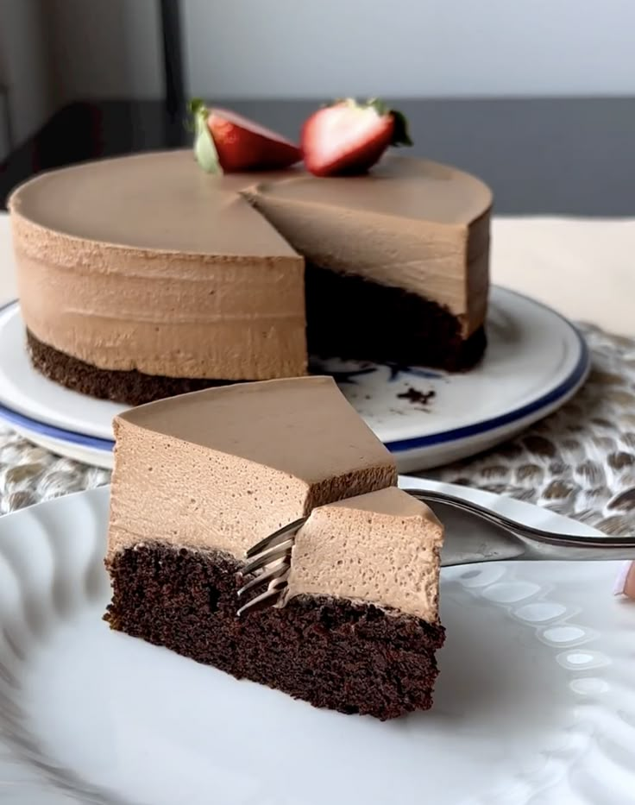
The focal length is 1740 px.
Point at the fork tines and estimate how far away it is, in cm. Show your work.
Pixel: (269, 567)
Opposite edges: (239, 616), (302, 517)
Apparent span = sqrt((302 - 239)**2 + (616 - 517)**2) = 117 px
Physical span ~ 2.8 cm
Depth = focal length * physical span / apparent span = 1740 * 2.8 / 117 = 41.6 cm
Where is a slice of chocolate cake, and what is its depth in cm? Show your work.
Pixel: (246, 499)
Opposite edges: (122, 416), (435, 677)
Apparent span = sqrt((435 - 122)**2 + (677 - 416)**2) = 408 px
Physical span ~ 9.9 cm
Depth = focal length * physical span / apparent span = 1740 * 9.9 / 408 = 42.2 cm
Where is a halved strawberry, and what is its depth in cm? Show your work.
Pixel: (237, 142)
Opposite edges: (194, 128), (298, 161)
Apparent span = sqrt((298 - 194)**2 + (161 - 128)**2) = 109 px
Physical span ~ 4.0 cm
Depth = focal length * physical span / apparent span = 1740 * 4.0 / 109 = 63.9 cm
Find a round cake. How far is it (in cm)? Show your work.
Pixel: (244, 271)
Opposite edges: (20, 278), (486, 264)
Apparent span = sqrt((486 - 20)**2 + (278 - 264)**2) = 466 px
Physical span ~ 15.9 cm
Depth = focal length * physical span / apparent span = 1740 * 15.9 / 466 = 59.4 cm
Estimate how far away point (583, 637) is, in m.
0.421
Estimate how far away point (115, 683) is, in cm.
41.7
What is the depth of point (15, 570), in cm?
44.0
